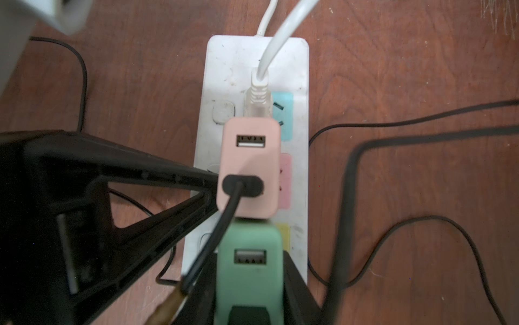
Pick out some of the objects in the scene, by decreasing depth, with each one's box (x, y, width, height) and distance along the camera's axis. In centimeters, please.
black cable: [155, 246, 24, 40], 13.5 cm
white power strip: [182, 35, 127, 247], 13.5 cm
black cable: [320, 125, 199, 200], 13.3 cm
pink USB charger: [217, 117, 64, 102], 7.9 cm

